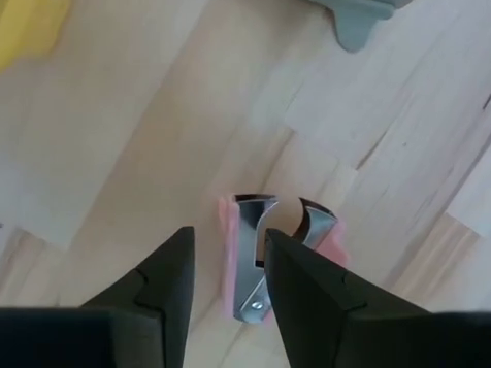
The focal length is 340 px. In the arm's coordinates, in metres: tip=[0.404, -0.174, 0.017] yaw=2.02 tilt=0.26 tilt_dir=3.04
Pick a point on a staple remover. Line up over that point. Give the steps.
Staple remover: pixel (247, 249)
Spot straight below the gripper: (216, 223)
Gap right in the picture ≈ 0.011 m
Gap up in the picture ≈ -0.010 m
Picture right, in the arm's axes = (cos(yaw), sin(yaw)) = (cos(2.02), sin(2.02)) = (-0.434, 0.901)
Picture up, in the arm's axes = (-sin(yaw), cos(yaw)) = (-0.901, -0.434)
Move = gap right * picture right + gap up * picture up = 0.011 * (-0.434, 0.901) + (-0.010) * (-0.901, -0.434) = (0.004, 0.014) m
Target = tip + move = (0.404, -0.174) + (0.004, 0.014) = (0.408, -0.160) m
Distance to move = sqrt(0.004^2 + 0.014^2) = 0.015 m
Lined up already (within 0.02 m)? 0.015 < 0.02, so yes
